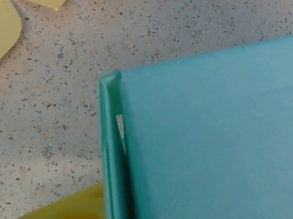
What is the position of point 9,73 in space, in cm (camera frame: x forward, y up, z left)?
(20.3, 2.6, 9.7)

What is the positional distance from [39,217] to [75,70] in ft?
0.530

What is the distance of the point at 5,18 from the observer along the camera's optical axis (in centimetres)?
20.6

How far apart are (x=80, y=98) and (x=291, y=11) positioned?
0.745 ft

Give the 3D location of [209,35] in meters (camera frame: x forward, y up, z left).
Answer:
(0.257, 0.066, -0.055)

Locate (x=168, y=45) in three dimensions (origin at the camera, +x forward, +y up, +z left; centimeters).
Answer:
(24.3, 5.4, -1.8)

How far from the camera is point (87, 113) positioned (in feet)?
0.694

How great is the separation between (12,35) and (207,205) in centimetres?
19.1

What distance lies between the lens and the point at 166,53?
9.48 inches

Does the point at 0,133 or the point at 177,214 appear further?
the point at 0,133

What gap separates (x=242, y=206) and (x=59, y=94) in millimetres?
175

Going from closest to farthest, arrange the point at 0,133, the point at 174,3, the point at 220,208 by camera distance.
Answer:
1. the point at 220,208
2. the point at 0,133
3. the point at 174,3

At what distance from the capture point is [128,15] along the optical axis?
240 mm

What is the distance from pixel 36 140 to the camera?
0.198 m

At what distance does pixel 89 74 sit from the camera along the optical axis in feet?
0.718

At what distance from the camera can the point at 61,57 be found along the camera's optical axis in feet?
0.709

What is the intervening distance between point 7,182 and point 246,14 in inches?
9.64

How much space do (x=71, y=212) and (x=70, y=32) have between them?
17.9cm

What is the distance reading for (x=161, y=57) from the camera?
0.239m

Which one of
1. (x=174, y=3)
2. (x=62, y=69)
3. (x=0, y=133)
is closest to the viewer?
(x=0, y=133)

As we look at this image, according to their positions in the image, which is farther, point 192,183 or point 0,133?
point 0,133

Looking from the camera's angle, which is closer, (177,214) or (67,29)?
(177,214)

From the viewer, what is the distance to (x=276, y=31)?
279mm
